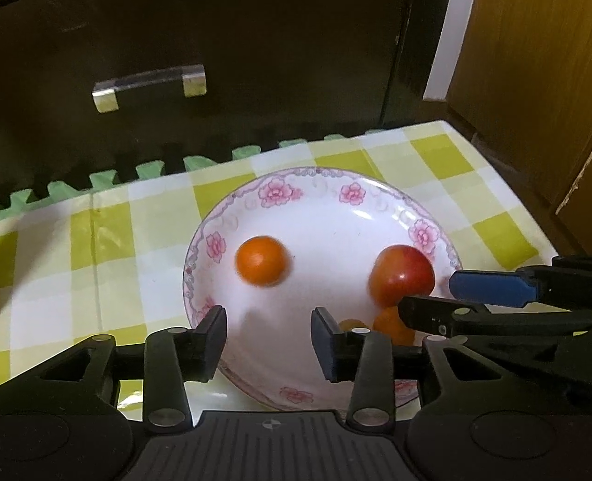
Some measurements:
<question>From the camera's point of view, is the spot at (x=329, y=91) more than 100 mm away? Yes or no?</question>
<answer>Yes.</answer>
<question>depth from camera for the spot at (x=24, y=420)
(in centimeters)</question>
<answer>About 4.7 cm.</answer>
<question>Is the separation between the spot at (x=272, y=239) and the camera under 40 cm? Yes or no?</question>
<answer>Yes.</answer>
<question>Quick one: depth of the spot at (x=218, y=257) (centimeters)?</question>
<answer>About 22.7 cm.</answer>
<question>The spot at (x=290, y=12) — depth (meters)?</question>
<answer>About 0.235 m.</answer>
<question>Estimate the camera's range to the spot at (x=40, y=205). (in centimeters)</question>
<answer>About 25.5 cm.</answer>
